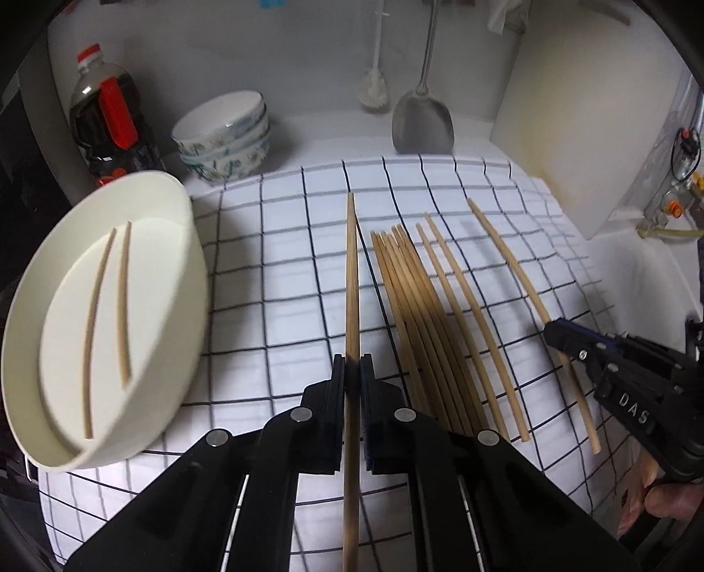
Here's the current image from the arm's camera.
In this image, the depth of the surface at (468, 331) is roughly 203 mm.
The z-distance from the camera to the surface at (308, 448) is 70 mm.
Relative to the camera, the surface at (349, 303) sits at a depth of 147 mm.
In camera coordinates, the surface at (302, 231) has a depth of 257 mm.
